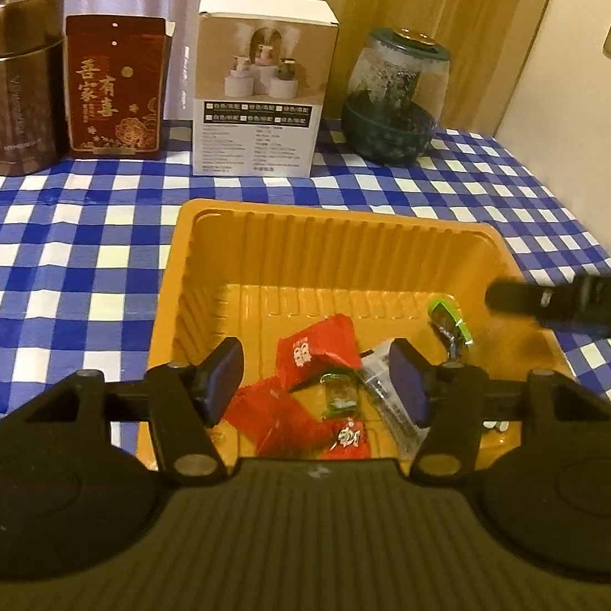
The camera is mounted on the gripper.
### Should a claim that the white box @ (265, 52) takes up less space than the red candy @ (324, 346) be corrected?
Yes.

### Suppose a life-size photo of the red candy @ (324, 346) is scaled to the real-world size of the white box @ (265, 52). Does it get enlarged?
Yes.

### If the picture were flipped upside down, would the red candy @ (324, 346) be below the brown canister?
No.

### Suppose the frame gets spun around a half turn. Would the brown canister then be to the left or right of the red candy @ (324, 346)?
Right.

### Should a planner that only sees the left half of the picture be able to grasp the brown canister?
Yes.

